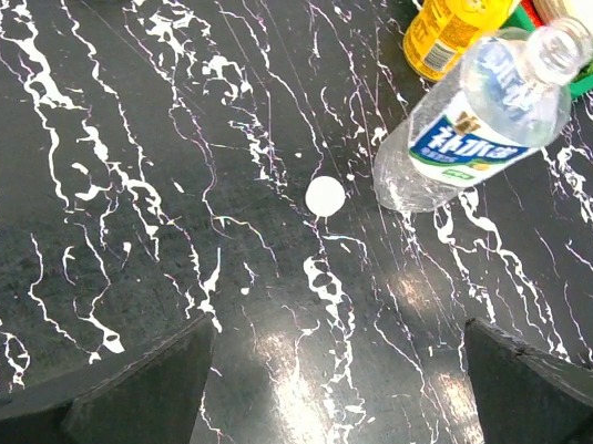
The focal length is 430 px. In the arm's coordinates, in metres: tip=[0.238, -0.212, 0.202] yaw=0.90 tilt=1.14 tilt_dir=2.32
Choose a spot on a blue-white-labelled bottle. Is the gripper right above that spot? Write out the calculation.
Blue-white-labelled bottle: pixel (501, 105)
Spot straight below the gripper: (260, 354)
Offset right in the picture ≈ 0.105 m
Offset up in the picture ≈ 0.130 m
Picture right, in the arm's axes = (cos(yaw), sin(yaw)) = (cos(0.90), sin(0.90)) = (0.622, 0.783)
Picture up, in the arm's axes = (-sin(yaw), cos(yaw)) = (-0.783, 0.622)
Move = offset right · picture right + offset up · picture up = 0.105 · (0.622, 0.783) + 0.130 · (-0.783, 0.622) = (-0.036, 0.163) m
New position = tip + move = (0.238, -0.212) + (-0.036, 0.163) = (0.202, -0.049) m
Length of the move = √((-0.036)² + 0.163²) = 0.167 m
Lined up (within 0.02 m)? 0.167 ≥ 0.02, so no
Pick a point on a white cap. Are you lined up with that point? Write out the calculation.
White cap: pixel (324, 194)
Spot straight below the gripper: (260, 354)
Offset right in the picture ≈ 0.044 m
Offset up in the picture ≈ 0.132 m
Picture right, in the arm's axes = (cos(yaw), sin(yaw)) = (cos(0.90), sin(0.90)) = (0.622, 0.783)
Picture up, in the arm's axes = (-sin(yaw), cos(yaw)) = (-0.783, 0.622)
Move = offset right · picture right + offset up · picture up = 0.044 · (0.622, 0.783) + 0.132 · (-0.783, 0.622) = (-0.076, 0.117) m
New position = tip + move = (0.238, -0.212) + (-0.076, 0.117) = (0.162, -0.095) m
Length of the move = √((-0.076)² + 0.117²) = 0.140 m
Lined up (within 0.02 m)? 0.140 ≥ 0.02, so no
